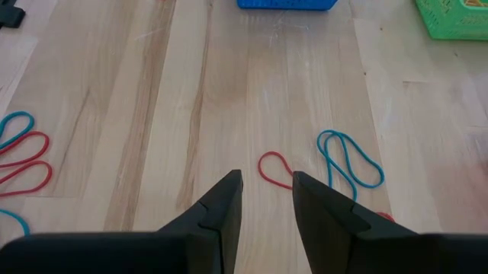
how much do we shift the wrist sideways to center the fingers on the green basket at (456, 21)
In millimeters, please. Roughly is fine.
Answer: Right: 241 millimeters
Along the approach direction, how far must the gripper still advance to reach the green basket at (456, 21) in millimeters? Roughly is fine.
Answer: Approximately 228 millimeters
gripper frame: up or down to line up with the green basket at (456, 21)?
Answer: Up
